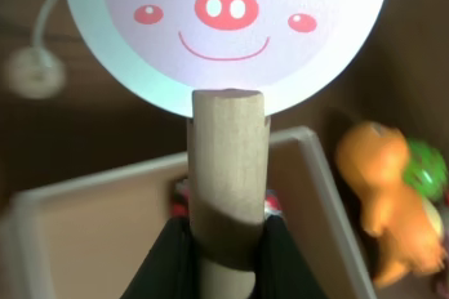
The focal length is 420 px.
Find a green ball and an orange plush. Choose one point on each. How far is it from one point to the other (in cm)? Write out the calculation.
Green ball: at (426, 170), depth ≈ 41.5 cm
Orange plush: at (400, 218), depth ≈ 38.5 cm
Gap across the image ≈ 5.4 cm
Depth gap = 41.5 − 38.5 = 3.0 cm
Distance = √(gap across the image² + depth gap²) = √(5.4² + 3.0²) = 6.2 cm
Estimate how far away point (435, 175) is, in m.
0.418
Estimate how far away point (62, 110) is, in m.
0.312
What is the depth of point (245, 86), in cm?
8.0
